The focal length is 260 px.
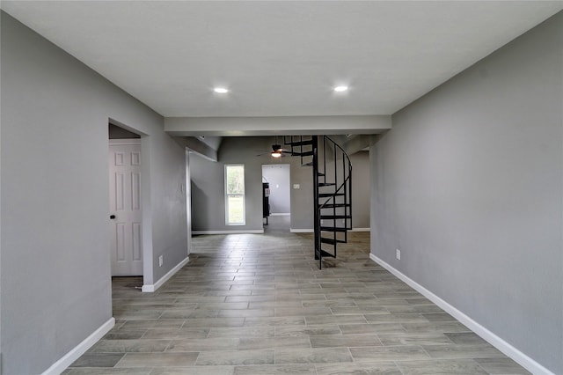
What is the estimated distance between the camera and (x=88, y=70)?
232 centimetres

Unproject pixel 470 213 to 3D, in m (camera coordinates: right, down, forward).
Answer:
(1.76, 0.24, 2.44)

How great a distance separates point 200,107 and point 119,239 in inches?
94.3

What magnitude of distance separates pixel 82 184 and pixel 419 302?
365 cm

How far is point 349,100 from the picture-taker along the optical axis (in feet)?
10.9

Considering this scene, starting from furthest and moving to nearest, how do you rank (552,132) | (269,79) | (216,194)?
1. (216,194)
2. (269,79)
3. (552,132)

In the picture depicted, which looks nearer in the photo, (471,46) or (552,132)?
(552,132)

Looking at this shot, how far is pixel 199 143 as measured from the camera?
6.00 m

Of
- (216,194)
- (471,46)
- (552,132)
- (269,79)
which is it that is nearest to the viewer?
(552,132)

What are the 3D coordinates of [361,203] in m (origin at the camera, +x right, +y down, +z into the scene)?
(2.48, 0.51, 8.18)

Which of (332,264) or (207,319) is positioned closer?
(207,319)

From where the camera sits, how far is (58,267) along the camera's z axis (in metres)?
1.93

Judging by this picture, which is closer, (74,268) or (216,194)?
(74,268)

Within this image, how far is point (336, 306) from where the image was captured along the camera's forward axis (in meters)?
2.98

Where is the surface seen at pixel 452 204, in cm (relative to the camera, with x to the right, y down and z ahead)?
(175, 18, 269)

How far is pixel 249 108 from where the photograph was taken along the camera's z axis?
3596mm

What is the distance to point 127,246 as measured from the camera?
4.05 metres

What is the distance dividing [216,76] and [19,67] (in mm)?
1385

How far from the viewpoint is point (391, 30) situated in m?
1.81

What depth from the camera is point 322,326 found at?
2557 mm

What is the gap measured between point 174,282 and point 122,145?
2181mm

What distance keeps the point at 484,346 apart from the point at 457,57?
2445 mm

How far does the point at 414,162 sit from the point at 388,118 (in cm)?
99
